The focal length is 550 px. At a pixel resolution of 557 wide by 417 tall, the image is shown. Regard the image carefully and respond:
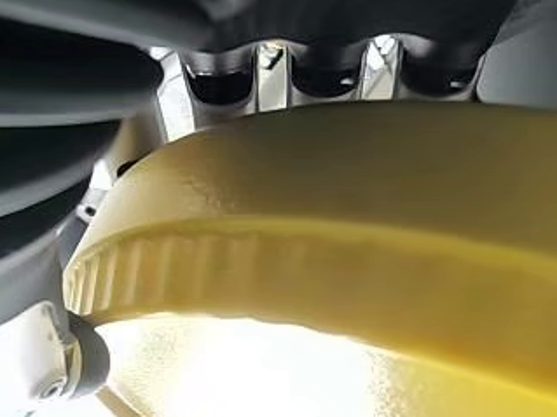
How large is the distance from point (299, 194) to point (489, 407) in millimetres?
61

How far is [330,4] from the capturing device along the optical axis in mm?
92

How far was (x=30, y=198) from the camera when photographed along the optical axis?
0.063m

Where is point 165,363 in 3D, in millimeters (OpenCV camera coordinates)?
(-34, 46, 159)

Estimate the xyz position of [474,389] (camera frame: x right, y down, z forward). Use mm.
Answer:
(36, 34, 101)

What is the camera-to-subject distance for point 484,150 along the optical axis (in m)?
0.075

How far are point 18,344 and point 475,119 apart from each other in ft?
0.248

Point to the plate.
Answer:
[484, 346]

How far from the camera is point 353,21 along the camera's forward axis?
97 millimetres

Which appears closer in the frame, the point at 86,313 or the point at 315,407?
the point at 86,313

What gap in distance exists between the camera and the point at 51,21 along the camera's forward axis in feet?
0.187

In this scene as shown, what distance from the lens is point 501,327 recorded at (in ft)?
0.204

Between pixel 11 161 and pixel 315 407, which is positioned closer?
pixel 11 161

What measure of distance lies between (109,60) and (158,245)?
0.112 ft

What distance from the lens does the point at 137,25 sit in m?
0.064

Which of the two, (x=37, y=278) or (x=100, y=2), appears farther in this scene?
(x=37, y=278)

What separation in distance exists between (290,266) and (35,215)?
1.30 inches

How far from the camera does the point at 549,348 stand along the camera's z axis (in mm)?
61
